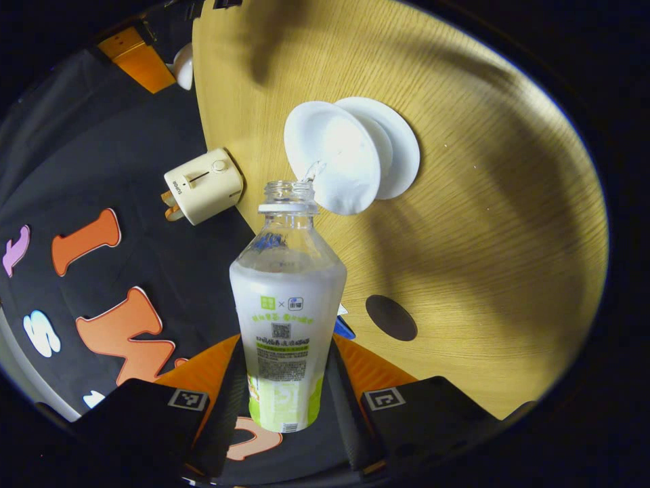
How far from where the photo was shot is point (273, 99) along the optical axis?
23.1cm

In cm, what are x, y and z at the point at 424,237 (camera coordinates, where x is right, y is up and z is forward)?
(10.1, 0.8, 20.4)

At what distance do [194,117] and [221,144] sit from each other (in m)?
0.404

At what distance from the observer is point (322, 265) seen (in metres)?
0.096

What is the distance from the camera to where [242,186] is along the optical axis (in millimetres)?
484

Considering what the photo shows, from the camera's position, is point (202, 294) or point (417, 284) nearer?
point (417, 284)

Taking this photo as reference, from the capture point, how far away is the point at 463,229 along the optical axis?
160mm

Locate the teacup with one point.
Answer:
(334, 159)

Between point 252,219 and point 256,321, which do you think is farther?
point 252,219

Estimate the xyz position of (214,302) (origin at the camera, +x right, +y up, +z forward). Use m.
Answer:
(-0.308, -0.191, 0.536)

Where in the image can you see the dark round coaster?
(391, 317)

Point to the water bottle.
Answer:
[286, 318]

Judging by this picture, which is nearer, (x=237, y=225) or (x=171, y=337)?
(x=171, y=337)

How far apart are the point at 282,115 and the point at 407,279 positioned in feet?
0.968

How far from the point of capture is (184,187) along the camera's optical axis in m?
0.387

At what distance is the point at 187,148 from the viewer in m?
0.667

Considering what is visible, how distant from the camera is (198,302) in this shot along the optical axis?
0.515 m

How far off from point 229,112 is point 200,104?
198 millimetres

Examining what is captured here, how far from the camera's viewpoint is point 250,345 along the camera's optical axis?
9.8cm

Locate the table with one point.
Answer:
(493, 223)

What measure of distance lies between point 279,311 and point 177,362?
601 millimetres
